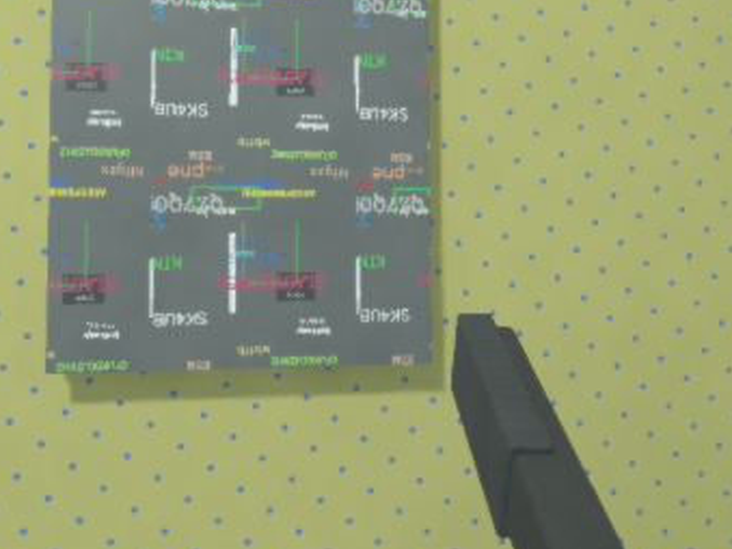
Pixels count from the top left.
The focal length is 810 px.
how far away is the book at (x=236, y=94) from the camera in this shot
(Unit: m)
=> ~0.303 m
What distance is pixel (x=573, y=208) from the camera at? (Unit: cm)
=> ~35.4 cm
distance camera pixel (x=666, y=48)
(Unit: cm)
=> ~36.0 cm
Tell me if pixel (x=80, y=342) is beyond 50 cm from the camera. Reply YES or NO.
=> NO
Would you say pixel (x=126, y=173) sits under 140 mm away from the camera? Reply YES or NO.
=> NO
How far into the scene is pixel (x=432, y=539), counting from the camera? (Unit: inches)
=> ~13.7 in
